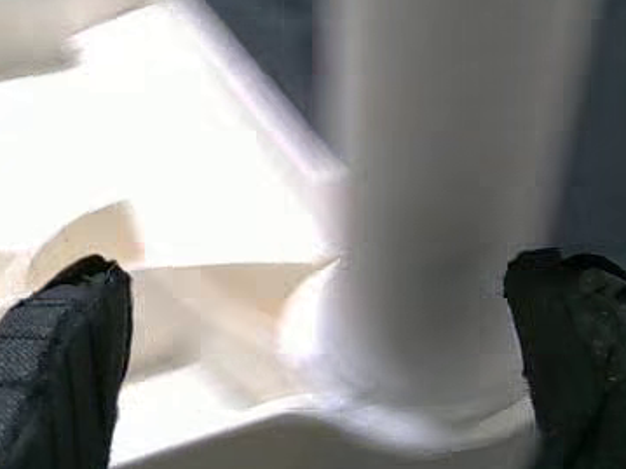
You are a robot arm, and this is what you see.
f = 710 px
Question: Where along the depth axis is the leg near 450,147, counting from the camera?
Answer: 10.7 cm

Question: How much distance lies between the leg near 450,147 and the spot at 515,292, point to point?
Answer: 2.3 cm

Question: What distance separates the spot at 515,292 from the camera?
Answer: 10.2 cm

